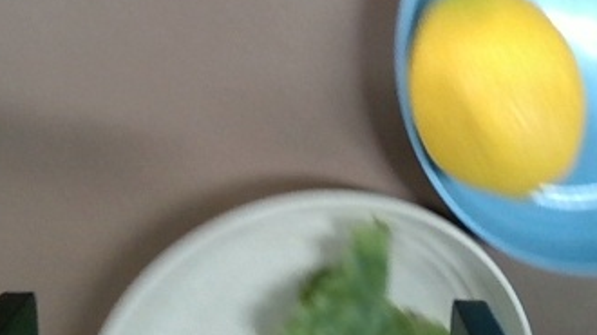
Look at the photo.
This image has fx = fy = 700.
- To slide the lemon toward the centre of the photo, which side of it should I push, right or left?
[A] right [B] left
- A
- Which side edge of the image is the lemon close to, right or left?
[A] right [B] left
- A
